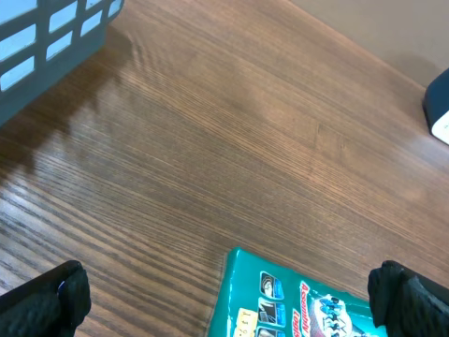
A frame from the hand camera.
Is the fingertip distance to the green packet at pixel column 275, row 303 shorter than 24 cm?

Yes.

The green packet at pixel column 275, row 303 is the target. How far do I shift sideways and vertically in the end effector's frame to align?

Right 2.7 cm; down 9.1 cm.

